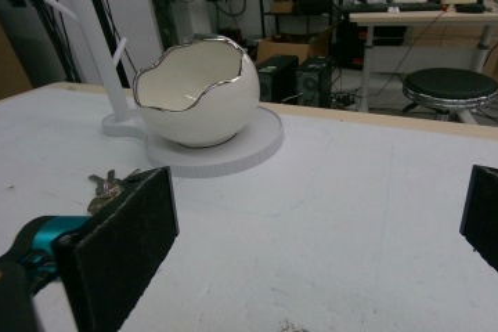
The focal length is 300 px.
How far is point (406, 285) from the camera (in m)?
0.200
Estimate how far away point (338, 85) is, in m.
2.353
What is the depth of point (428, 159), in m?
0.324
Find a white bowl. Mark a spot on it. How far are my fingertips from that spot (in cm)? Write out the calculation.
Where the fingertips would meet: pixel (309, 183), depth ≈ 11.2 cm
White bowl: pixel (213, 74), depth ≈ 36.6 cm
Ahead = object depth − fingertip depth = 36.6 − 11.2 = 25.4 cm
Right of the fingertips ≈ -9.7 cm
Down from the fingertips ≈ -11.8 cm
Straight-line distance = √(ahead² + right² + down²) = √(25.4² + (-9.7)² + (-11.8)²) = 29.6 cm
